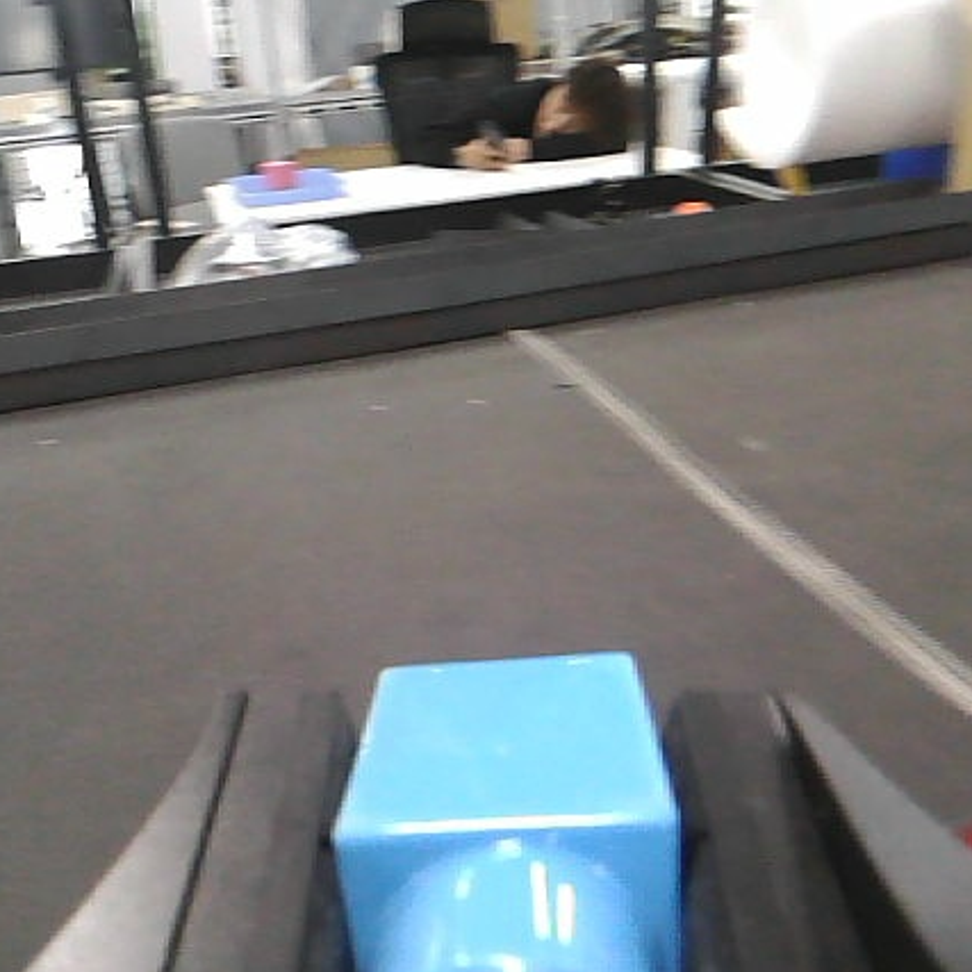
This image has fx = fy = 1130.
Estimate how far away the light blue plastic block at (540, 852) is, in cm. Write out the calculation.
True size ~ 2.8 cm
Edges: (335, 852), (681, 852)
Size in the image = 681 - 335 = 346 px
Distance from the camera = focal length * true size / size in the image = 1130 * 2.8 / 346 = 9.1 cm
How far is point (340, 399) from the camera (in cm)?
108.8
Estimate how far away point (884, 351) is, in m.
1.075
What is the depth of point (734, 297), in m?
1.314
